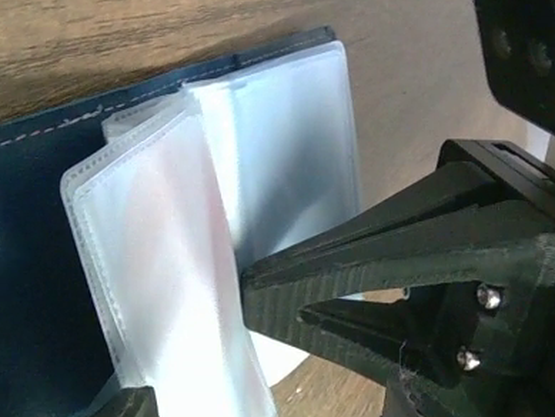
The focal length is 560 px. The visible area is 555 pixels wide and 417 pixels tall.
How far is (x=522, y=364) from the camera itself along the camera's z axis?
149 millimetres

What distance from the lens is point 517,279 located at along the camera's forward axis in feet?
0.449

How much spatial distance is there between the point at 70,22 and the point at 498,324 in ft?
0.408

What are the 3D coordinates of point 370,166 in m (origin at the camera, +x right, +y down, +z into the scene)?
(0.041, -0.019, 0.250)

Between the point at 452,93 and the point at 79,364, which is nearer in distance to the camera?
the point at 79,364

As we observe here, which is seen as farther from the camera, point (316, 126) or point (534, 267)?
point (316, 126)

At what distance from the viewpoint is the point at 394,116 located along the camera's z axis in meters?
0.273

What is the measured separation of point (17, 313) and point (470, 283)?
0.356 feet

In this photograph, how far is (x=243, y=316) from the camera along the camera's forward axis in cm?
15.3

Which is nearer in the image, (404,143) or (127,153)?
(127,153)

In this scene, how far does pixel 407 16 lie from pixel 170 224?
0.697 feet

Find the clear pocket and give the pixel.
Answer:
[177, 280]

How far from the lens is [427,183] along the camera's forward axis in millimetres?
169

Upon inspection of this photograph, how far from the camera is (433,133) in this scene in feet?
1.065

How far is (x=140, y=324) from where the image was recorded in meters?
0.103

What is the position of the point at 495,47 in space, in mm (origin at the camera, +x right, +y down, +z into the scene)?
(60, -44, 154)

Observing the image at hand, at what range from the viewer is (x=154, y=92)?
13.2 cm

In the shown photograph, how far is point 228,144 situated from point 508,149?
9.8 cm
